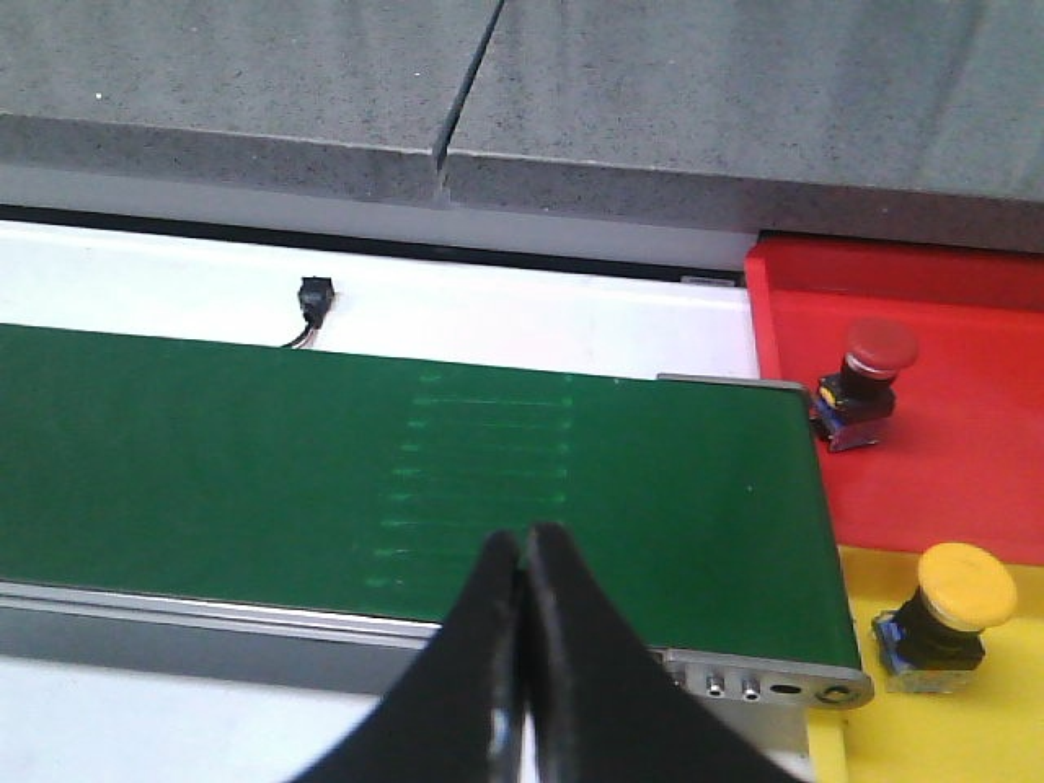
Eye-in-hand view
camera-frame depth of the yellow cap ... 33 centimeters
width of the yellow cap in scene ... 4 centimeters
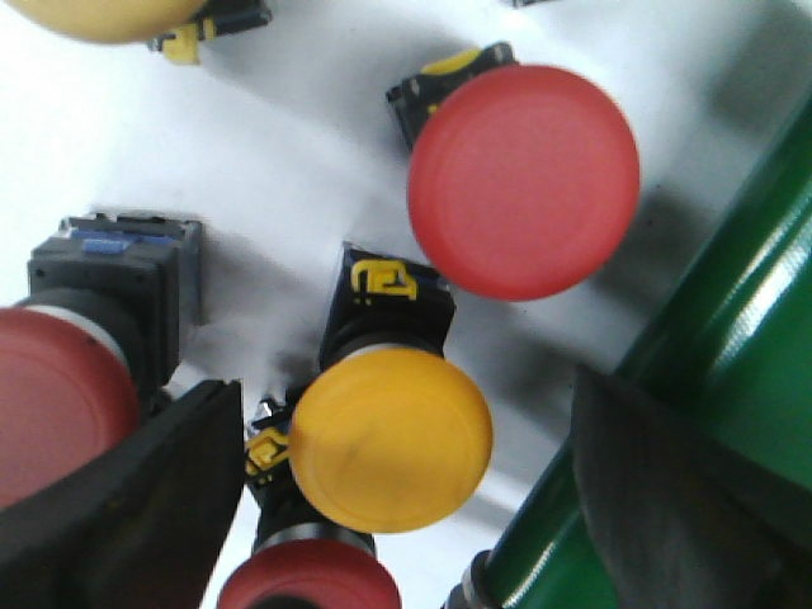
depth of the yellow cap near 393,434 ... 11 centimeters
